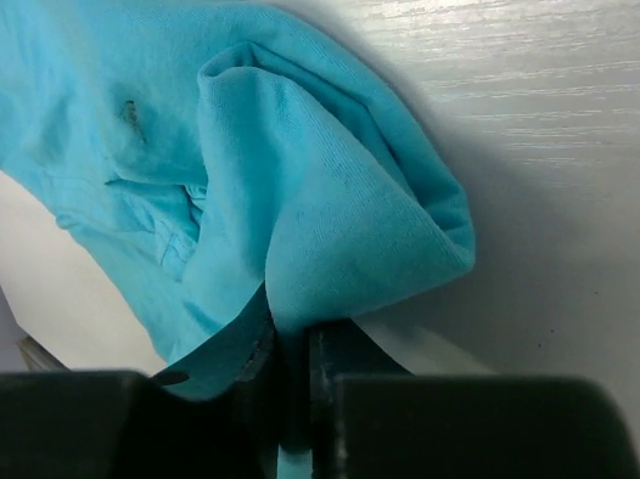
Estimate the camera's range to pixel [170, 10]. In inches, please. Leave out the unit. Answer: 5
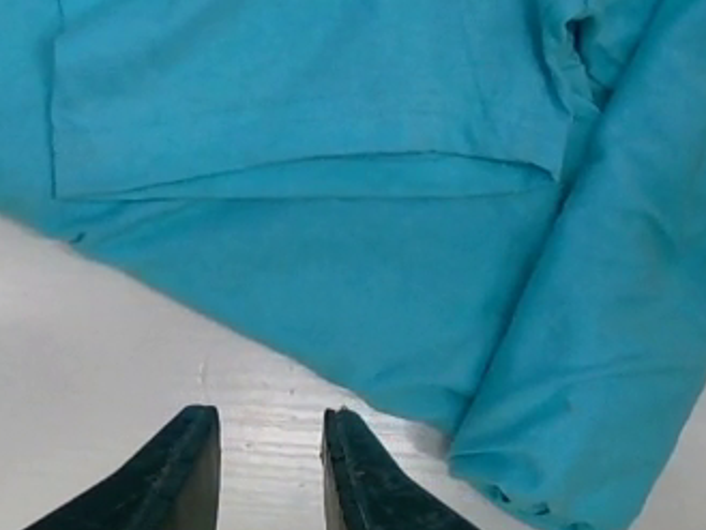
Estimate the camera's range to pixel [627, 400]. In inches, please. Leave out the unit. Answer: 12
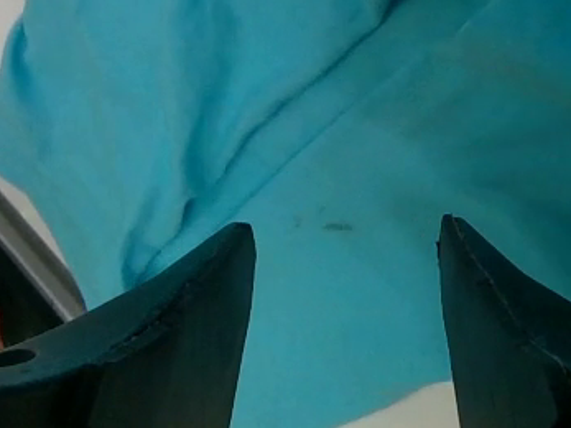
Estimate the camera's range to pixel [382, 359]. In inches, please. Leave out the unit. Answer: 9
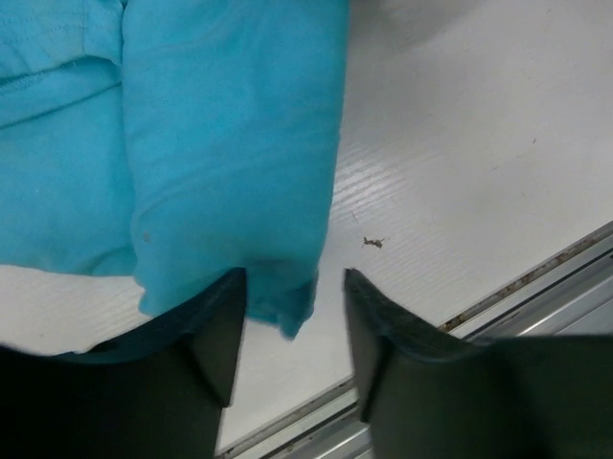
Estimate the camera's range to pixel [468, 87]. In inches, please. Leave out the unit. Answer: 8
